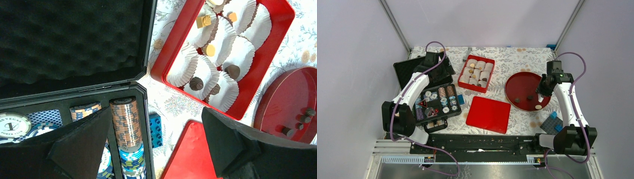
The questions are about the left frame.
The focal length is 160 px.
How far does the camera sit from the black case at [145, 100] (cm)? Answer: 25.0 centimeters
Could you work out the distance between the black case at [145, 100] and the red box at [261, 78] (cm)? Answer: 24.4 centimeters
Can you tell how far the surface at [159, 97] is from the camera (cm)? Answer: 31.6 centimeters
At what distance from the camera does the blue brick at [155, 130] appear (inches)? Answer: 12.1 inches
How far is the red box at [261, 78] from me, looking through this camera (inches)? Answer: 12.8 inches
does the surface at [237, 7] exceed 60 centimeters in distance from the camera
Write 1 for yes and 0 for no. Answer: 0
